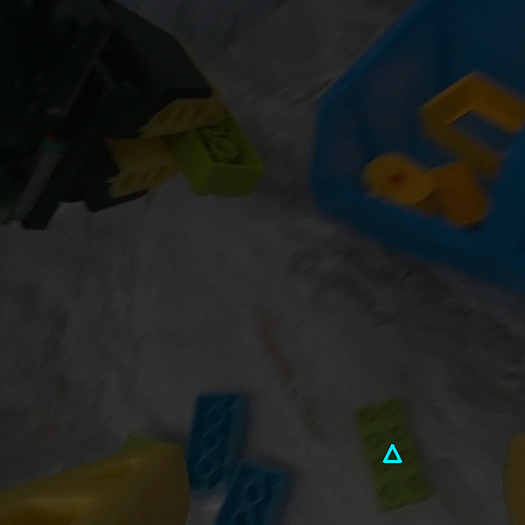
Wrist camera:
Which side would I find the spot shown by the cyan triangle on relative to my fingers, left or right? With respect to the fingers, the spot shown by the cyan triangle is located on the right.
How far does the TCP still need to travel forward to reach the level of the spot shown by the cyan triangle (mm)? Projected onto the approach axis, the distance from the fingertips to the spot shown by the cyan triangle comes to 175 mm.
